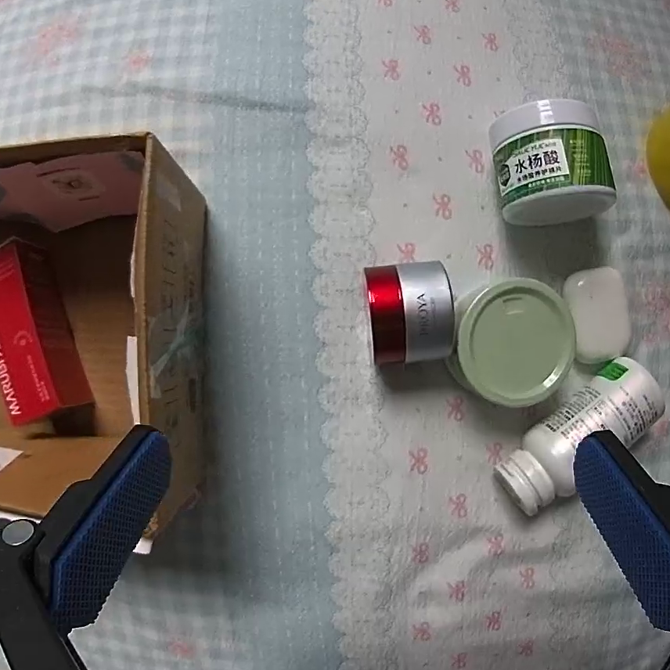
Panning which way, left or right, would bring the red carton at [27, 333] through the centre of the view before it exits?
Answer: Left
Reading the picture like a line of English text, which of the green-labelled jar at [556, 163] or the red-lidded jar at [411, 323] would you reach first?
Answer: The red-lidded jar
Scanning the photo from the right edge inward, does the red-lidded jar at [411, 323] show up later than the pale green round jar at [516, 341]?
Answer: Yes
